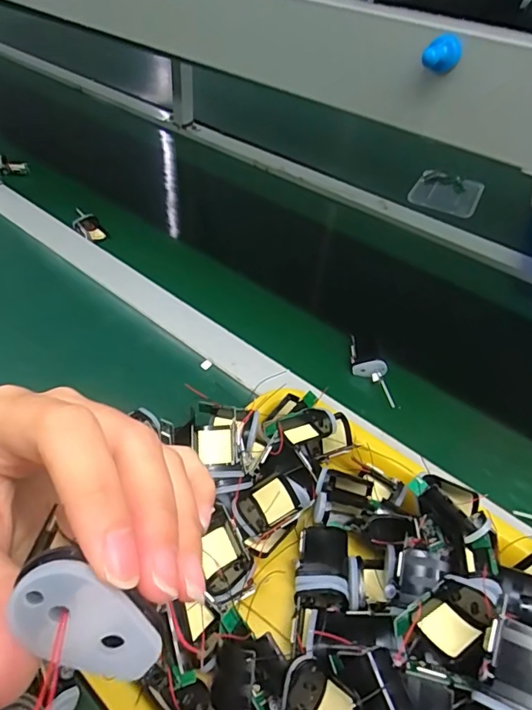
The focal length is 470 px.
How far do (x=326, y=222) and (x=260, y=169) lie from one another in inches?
6.25

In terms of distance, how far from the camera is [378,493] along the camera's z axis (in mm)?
379

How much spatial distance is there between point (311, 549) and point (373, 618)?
6.3cm

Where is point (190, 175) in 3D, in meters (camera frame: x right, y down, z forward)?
(-0.161, -0.384, 1.013)

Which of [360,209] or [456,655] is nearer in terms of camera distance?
[456,655]

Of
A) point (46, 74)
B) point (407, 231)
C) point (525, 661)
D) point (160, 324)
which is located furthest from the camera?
point (46, 74)

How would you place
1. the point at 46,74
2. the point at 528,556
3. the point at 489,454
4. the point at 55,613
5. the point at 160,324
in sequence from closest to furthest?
the point at 55,613
the point at 528,556
the point at 489,454
the point at 160,324
the point at 46,74

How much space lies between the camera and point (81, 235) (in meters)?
0.661

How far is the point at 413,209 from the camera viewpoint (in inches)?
31.78

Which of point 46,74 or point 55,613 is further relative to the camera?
point 46,74

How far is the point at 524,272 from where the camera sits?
2.281ft

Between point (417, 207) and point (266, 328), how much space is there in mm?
411

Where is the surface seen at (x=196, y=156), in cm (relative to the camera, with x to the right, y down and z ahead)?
(-14.3, -41.2, 98.2)

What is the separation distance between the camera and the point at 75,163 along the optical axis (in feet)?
4.693

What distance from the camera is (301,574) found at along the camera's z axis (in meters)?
0.327

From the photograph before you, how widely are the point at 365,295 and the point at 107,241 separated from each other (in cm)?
41.8

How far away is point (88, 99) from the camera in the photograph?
1198mm

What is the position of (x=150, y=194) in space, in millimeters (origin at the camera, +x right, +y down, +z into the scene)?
(-329, -456, 1348)

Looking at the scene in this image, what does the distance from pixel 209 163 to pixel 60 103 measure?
0.616 meters

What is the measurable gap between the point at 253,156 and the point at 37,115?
843 millimetres

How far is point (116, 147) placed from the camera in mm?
1292

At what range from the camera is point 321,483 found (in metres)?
0.363

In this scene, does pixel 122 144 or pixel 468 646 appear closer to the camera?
pixel 468 646
